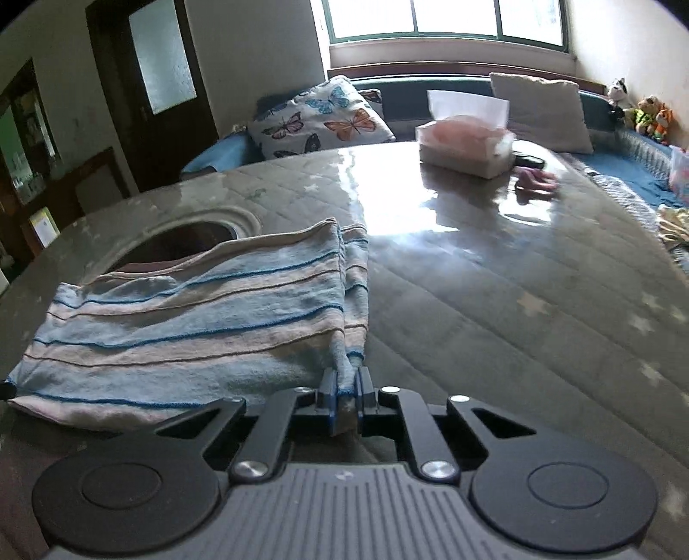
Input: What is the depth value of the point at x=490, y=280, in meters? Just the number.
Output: 0.234
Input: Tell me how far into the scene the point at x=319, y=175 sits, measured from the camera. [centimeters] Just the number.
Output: 45.3
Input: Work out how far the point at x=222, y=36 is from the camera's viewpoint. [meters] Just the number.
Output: 1.381
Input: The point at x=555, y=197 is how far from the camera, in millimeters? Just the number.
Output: 323
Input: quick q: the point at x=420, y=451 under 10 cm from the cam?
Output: Yes.
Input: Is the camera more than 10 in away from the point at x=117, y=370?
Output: No.
